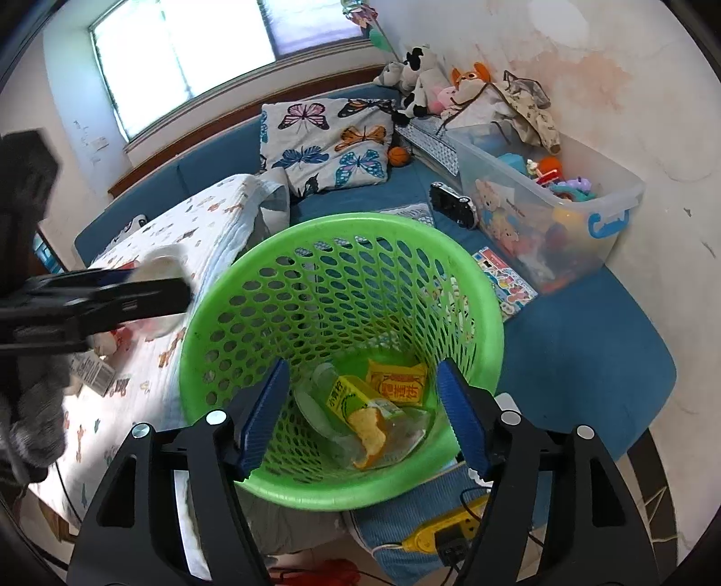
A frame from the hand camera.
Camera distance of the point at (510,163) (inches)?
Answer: The camera sees the point at (510,163) at a depth of 23.7 inches.
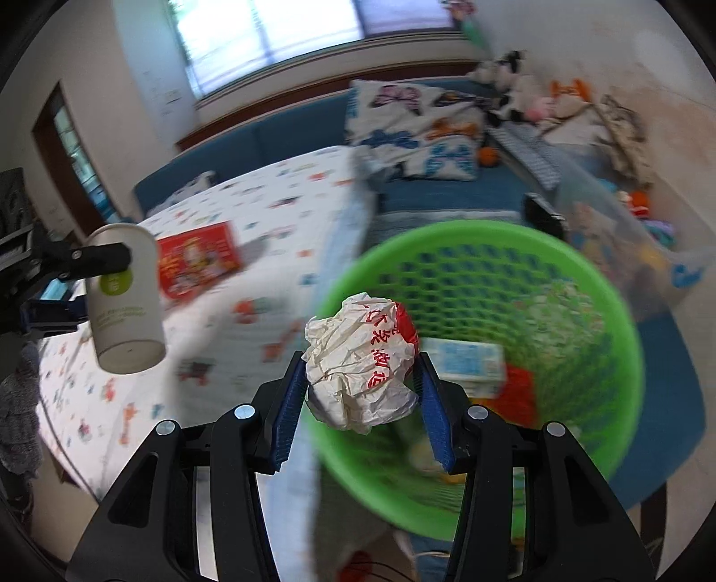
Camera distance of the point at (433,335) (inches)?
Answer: The camera sees the point at (433,335) at a depth of 14.1 inches.
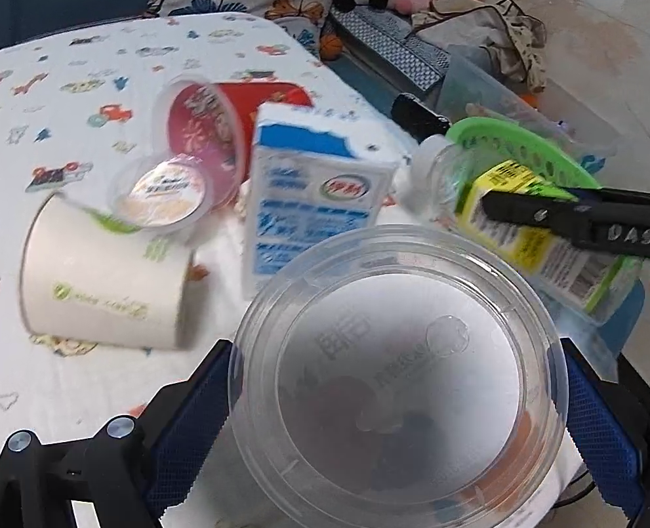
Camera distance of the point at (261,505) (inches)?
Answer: The camera sees the point at (261,505) at a depth of 6.5 inches.
